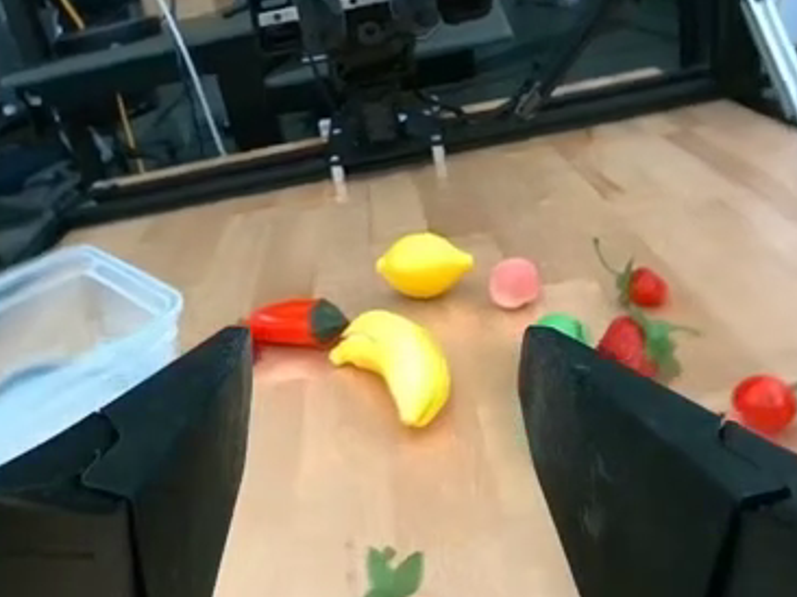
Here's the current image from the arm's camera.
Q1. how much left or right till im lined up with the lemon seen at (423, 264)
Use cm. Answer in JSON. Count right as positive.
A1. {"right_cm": 5.2}

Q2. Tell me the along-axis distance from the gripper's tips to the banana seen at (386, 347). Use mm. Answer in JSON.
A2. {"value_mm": 245}

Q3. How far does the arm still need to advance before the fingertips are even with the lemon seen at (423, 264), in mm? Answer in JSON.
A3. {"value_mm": 330}

